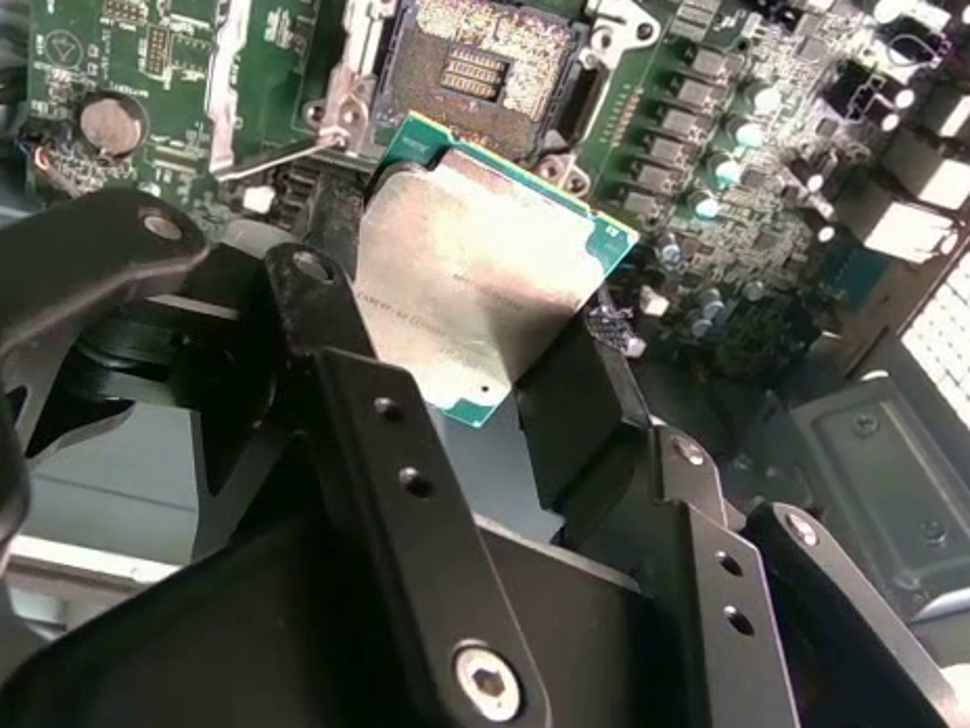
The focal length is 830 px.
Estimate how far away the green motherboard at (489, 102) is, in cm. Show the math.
True span ≈ 29.3 cm
Endpoints: (30, 102), (914, 102)
Apparent span = 914 − 30 = 884 px
Depth = focal length × true span ÷ apparent span = 830 × 29.3 ÷ 884 = 27.5 cm
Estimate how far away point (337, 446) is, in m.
0.08
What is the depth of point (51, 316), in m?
0.09
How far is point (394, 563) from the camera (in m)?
0.07
